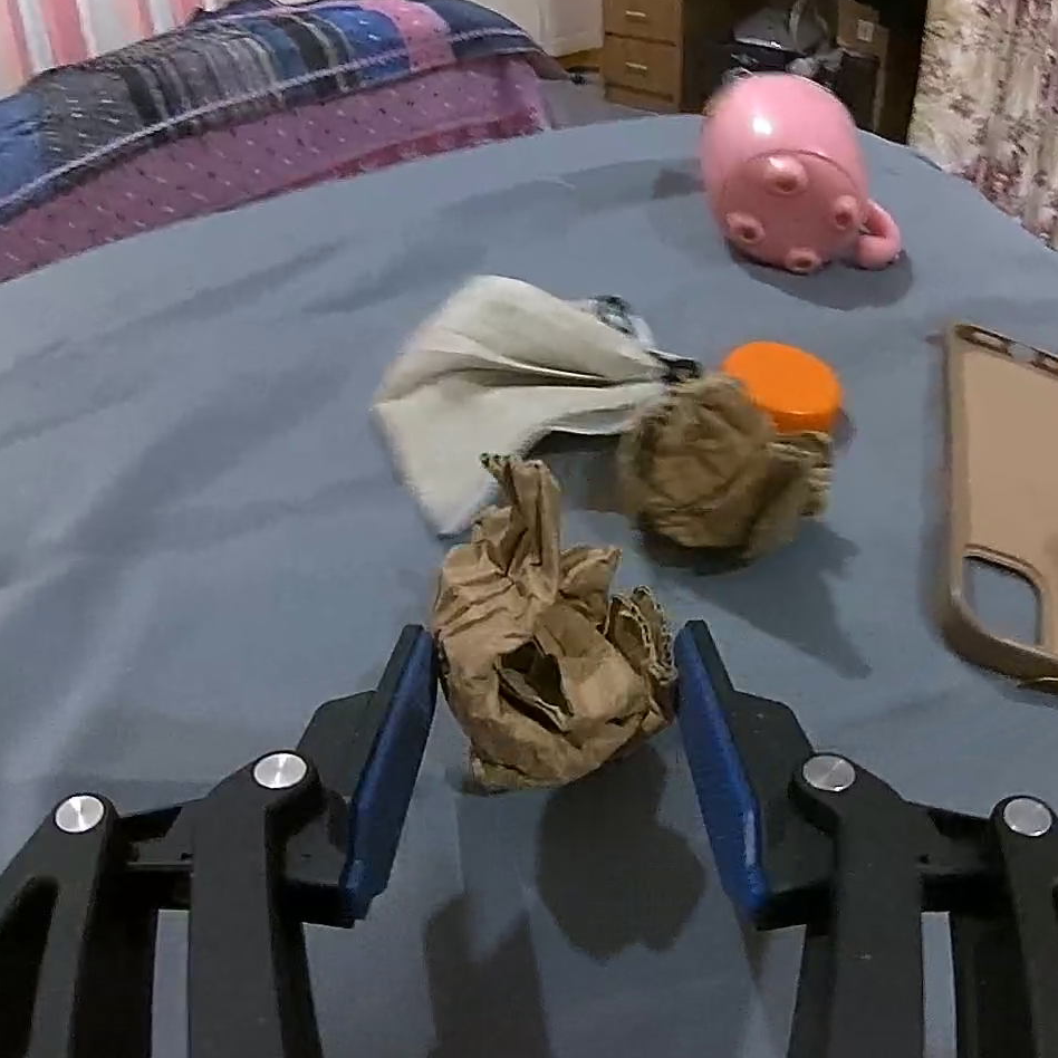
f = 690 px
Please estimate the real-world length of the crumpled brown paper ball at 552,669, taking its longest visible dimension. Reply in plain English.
I'd say 0.057 meters.
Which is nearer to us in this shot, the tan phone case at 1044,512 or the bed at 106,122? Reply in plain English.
The tan phone case sits closer.
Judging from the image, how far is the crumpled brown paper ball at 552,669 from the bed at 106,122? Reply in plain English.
Best guess: 1.073 meters.
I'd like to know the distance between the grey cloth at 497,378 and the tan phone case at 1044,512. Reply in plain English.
They're about 0.173 meters apart.
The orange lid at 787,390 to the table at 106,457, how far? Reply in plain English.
roughly 0.228 meters
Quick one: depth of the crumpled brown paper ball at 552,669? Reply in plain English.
The depth is 0.108 meters.
